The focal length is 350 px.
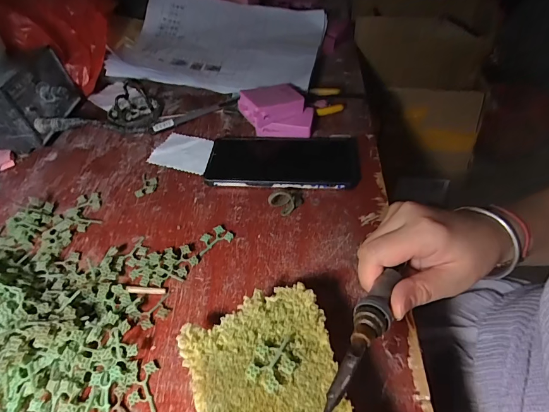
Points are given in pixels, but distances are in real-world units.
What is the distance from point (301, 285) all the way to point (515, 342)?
0.651 feet

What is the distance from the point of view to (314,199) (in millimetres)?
368

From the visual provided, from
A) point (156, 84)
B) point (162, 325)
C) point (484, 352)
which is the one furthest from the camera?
point (156, 84)

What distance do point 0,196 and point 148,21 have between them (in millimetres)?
400

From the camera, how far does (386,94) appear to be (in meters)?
0.632

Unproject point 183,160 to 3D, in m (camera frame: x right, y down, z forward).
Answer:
(-0.109, -0.054, 0.423)

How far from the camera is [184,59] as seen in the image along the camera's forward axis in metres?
0.542

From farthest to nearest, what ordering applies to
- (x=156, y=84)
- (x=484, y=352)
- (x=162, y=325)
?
(x=156, y=84), (x=484, y=352), (x=162, y=325)

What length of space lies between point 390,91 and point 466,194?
56.60 inches

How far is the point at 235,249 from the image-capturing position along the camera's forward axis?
1.083 feet

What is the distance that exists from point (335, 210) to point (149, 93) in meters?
0.376

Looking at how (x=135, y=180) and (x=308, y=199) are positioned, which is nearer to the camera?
(x=308, y=199)

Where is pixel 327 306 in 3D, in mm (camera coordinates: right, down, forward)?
(42, 80, 281)

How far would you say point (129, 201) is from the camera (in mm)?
381

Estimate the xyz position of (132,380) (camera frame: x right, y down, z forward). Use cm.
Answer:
(-10.2, 12.5, 25.2)

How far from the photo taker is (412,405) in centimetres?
23.4

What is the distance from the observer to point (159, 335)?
27.6 centimetres

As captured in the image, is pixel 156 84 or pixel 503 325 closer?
pixel 503 325

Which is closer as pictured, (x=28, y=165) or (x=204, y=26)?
(x=28, y=165)

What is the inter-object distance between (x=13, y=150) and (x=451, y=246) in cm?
50.8

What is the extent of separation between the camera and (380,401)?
236 millimetres

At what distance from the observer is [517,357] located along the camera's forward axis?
0.290 m

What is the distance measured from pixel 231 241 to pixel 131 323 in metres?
0.109
